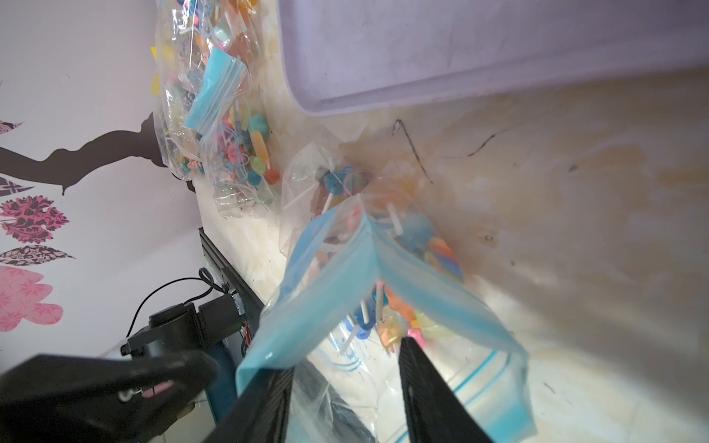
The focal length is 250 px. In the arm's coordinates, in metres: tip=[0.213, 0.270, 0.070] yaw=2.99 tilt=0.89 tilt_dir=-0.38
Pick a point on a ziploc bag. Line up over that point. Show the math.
Ziploc bag: at (370, 283)
Going straight down, the gripper lands at: (436, 294)
Offset right in the image ≈ 0.009 m (as if seen from straight overhead; perspective puts the point's pixel left of the landing spot)
Offset up in the image ≈ 0.034 m
Image right, in the arm's axes = (cos(yaw), sin(yaw)) = (cos(2.99), sin(2.99)) = (-0.989, 0.151)
Image up, in the arm's axes = (-sin(yaw), cos(yaw)) = (-0.151, -0.989)
Move = offset right × image right + offset up × image up = 0.009 × (-0.989, 0.151) + 0.034 × (-0.151, -0.989) = (-0.014, -0.032) m
New position = tip + move = (0.213, 0.270) + (-0.014, -0.032) = (0.199, 0.238) m
Distance to move = √((-0.014)² + (-0.032)²) = 0.035 m
Lined up already (within 0.02 m)? 0.035 ≥ 0.02, so no
